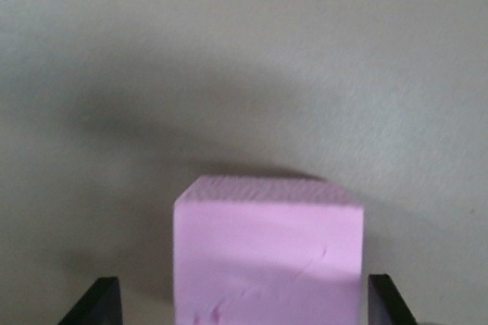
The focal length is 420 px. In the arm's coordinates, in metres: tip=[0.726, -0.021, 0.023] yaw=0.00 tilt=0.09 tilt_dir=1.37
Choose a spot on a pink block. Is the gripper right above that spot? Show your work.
Pink block: pixel (268, 248)
Where the gripper would land: (245, 281)
Error right in the picture ~ 0.009 m
Error up in the picture ~ 0.023 m
Picture right, in the arm's axes = (cos(yaw), sin(yaw)) = (cos(0.00), sin(0.00)) = (1.000, 0.000)
Picture up, in the arm's axes = (-sin(yaw), cos(yaw)) = (0.000, 1.000)
Move = error right * picture right + error up * picture up = 0.009 * (1.000, 0.000) + 0.023 * (0.000, 1.000) = (0.009, 0.023) m
Goal = tip + move = (0.726, -0.021) + (0.009, 0.023) = (0.735, 0.002) m
Length of the move = sqrt(0.009**2 + 0.023**2) = 0.025 m
Lined up (within 0.02 m)? 0.025 >= 0.02, so no
